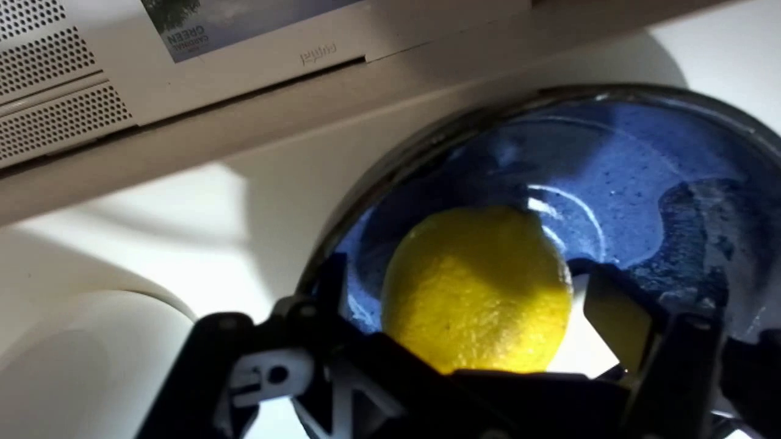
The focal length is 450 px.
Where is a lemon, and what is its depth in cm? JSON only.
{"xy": [478, 285], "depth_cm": 14.5}
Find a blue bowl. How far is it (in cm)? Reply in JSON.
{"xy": [638, 162], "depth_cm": 17.0}
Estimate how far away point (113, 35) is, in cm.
31.5
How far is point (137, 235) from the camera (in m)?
0.201
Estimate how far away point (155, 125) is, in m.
0.358
